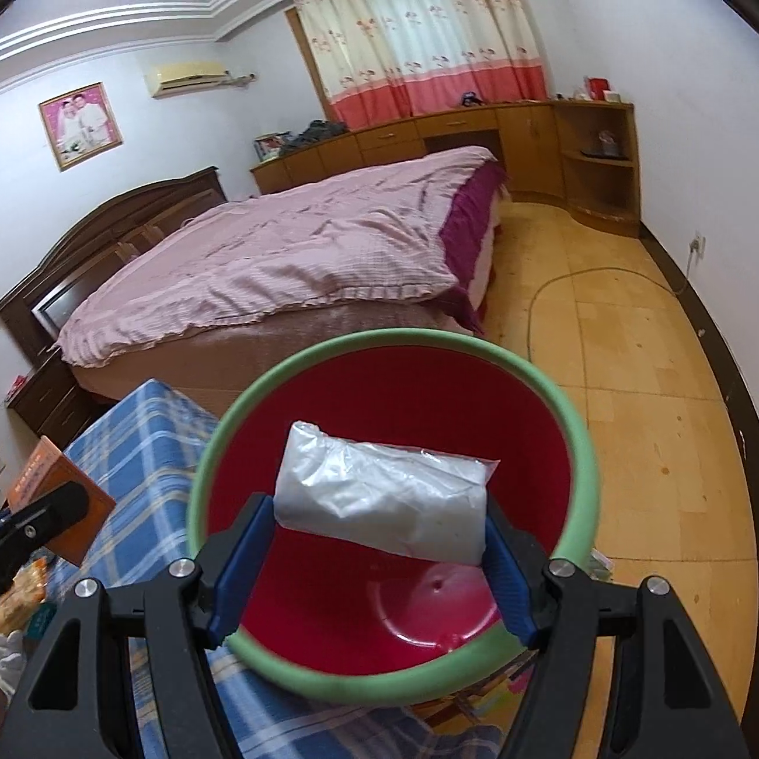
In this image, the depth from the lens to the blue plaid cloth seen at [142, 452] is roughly 308 millimetres.
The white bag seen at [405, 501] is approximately 31 millimetres in width.
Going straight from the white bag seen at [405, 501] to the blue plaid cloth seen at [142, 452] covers 321 millimetres.
